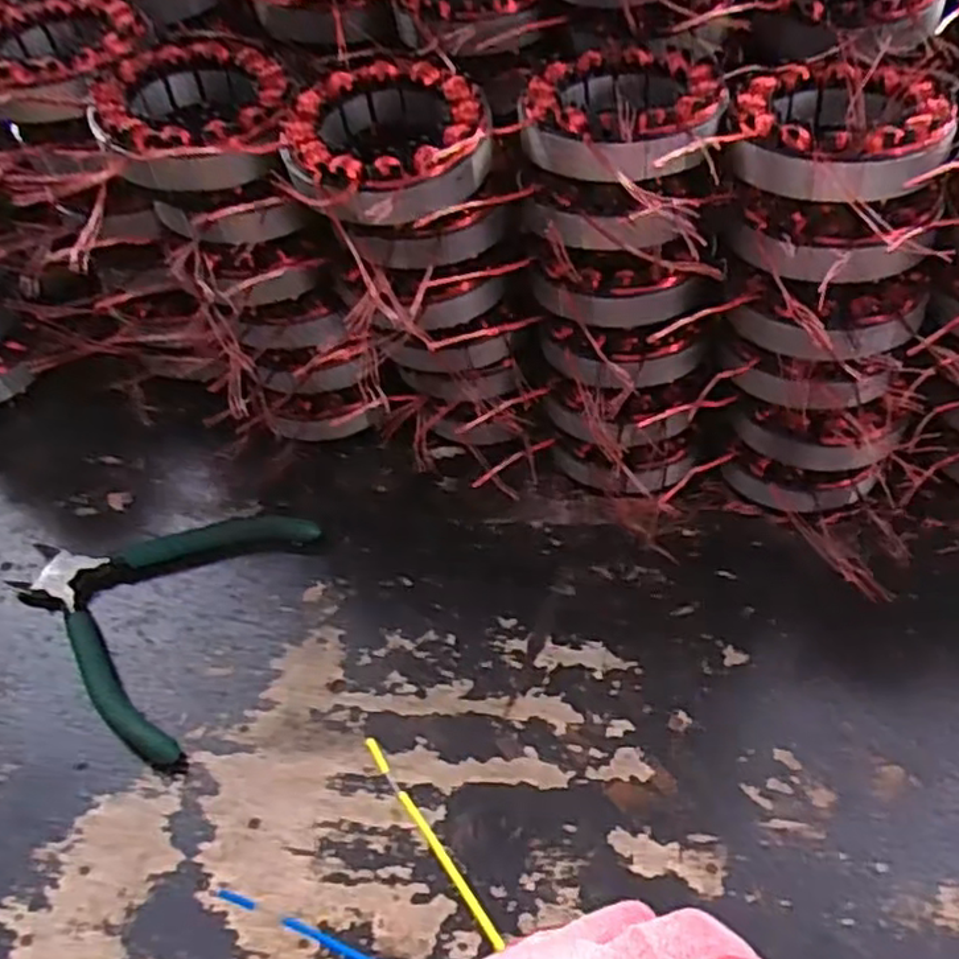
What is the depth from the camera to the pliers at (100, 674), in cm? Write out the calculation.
Edge pixels: (307, 520), (154, 769)
True size across the view ≈ 14.5 cm
Apparent size = √((307 − 154)² + (769 − 520)²) = 292 px
Focal length ≈ 830 px
Distance from the camera = focal length × true size ÷ apparent size = 830 × 14.5 ÷ 292 = 41.2 cm
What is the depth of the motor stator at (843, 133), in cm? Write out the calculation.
Edge pixels: (729, 121), (956, 129)
True size across the view ≈ 9.1 cm
Apparent size = √((956 − 729)² + (129 − 121)²) = 227 px
Distance from the camera = focal length × true size ÷ apparent size = 830 × 9.1 ÷ 227 = 33.3 cm
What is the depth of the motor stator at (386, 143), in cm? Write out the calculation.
Edge pixels: (281, 147), (493, 147)
True size across the view ≈ 9.2 cm
Apparent size = 493 − 281 = 212 px
Distance from the camera = focal length × true size ÷ apparent size = 830 × 9.2 ÷ 212 = 36.0 cm
